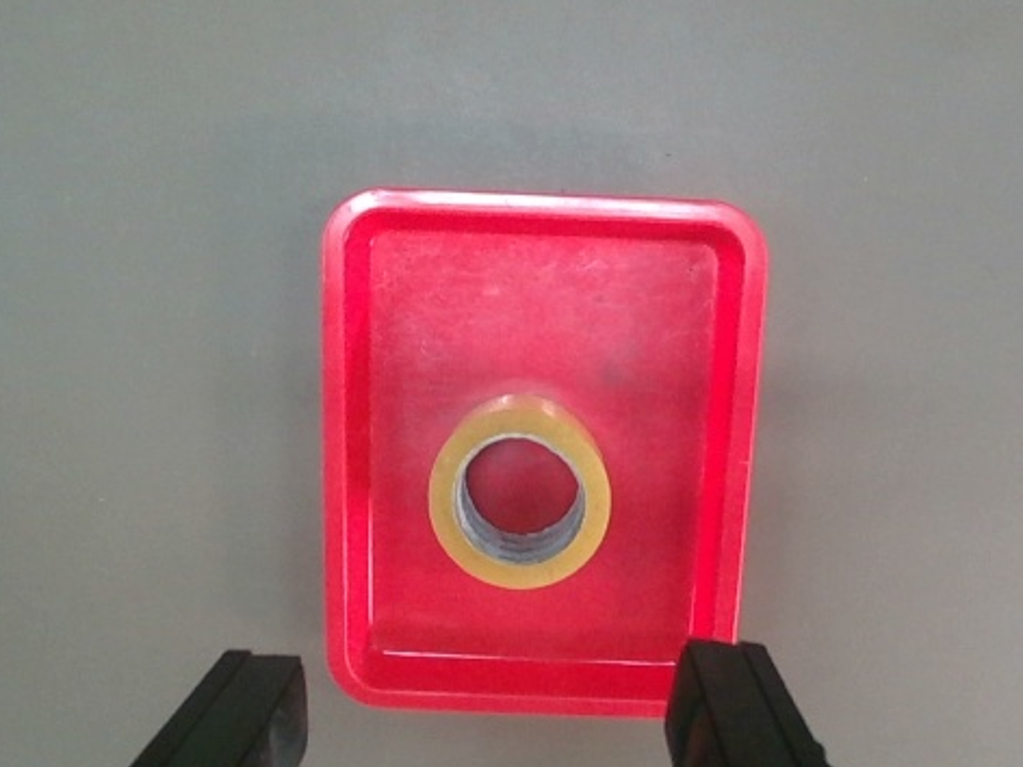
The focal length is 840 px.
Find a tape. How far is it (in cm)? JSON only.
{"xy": [501, 557], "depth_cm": 51.5}
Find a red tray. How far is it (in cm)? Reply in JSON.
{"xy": [577, 328], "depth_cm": 53.3}
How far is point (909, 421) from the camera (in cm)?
54.3
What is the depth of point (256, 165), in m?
0.52
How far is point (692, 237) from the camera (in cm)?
51.8
